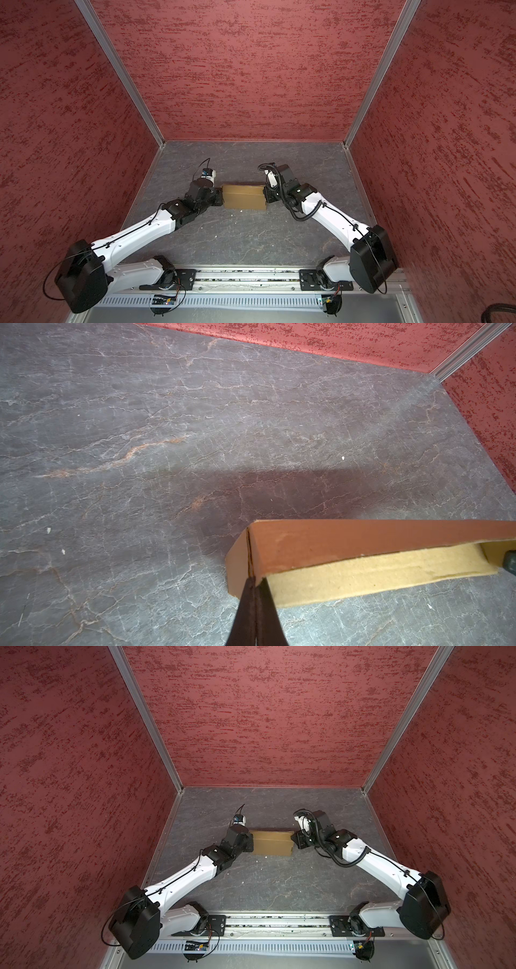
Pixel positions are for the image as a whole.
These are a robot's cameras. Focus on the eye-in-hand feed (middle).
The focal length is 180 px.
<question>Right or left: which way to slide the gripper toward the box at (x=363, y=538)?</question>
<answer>Right.</answer>
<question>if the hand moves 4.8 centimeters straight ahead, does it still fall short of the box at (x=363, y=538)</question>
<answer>No.</answer>
